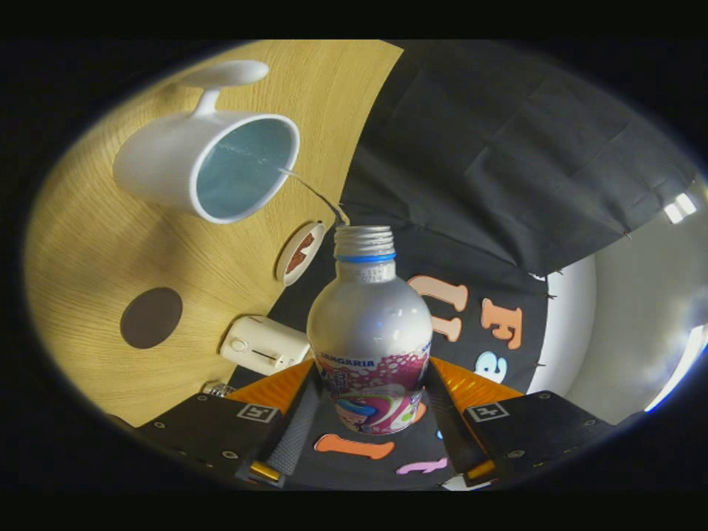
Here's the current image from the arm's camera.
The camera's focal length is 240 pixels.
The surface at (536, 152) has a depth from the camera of 50 cm.
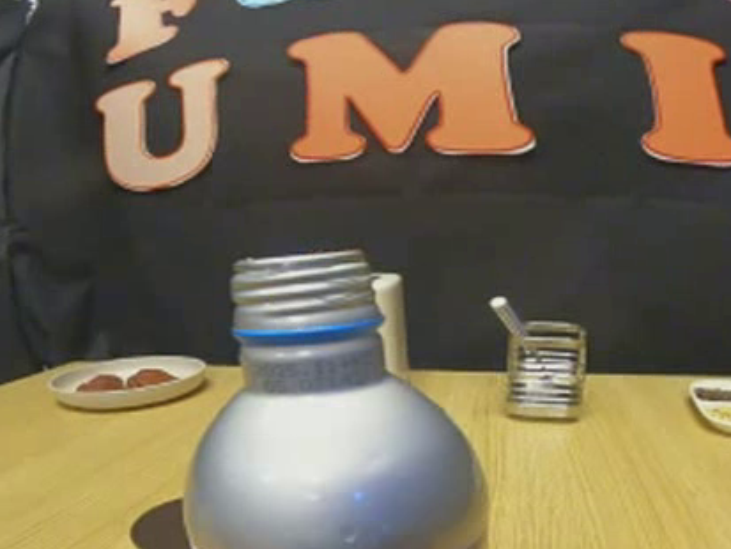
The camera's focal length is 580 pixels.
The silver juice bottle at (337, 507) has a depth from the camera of 9 cm.
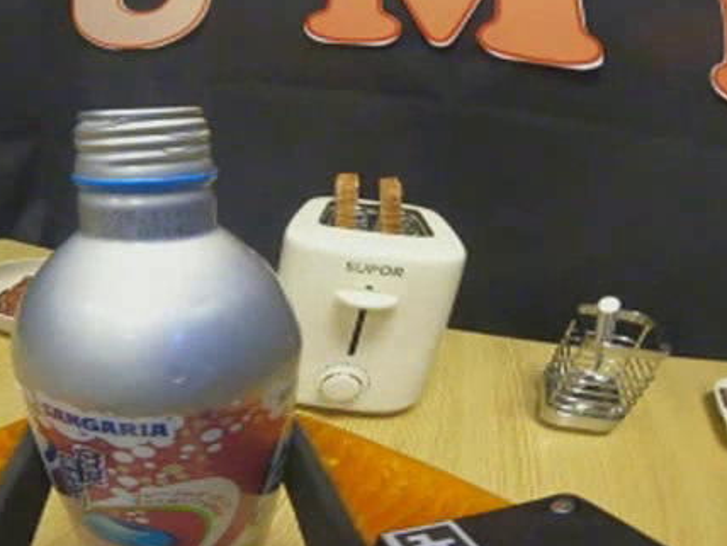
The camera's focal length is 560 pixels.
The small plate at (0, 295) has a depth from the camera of 45 cm.
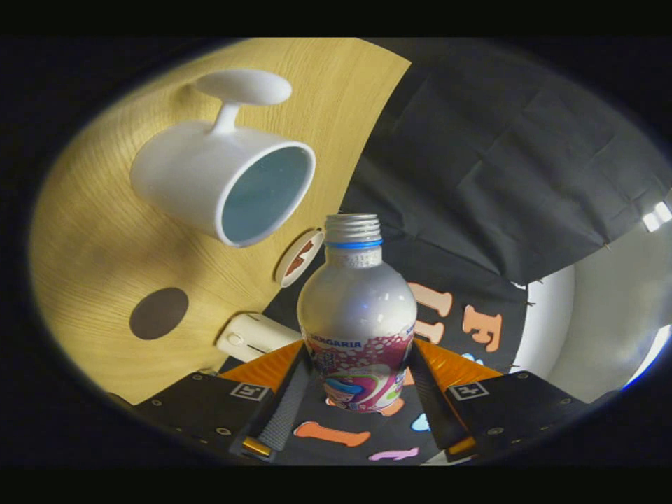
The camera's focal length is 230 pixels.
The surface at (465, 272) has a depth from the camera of 95 cm.
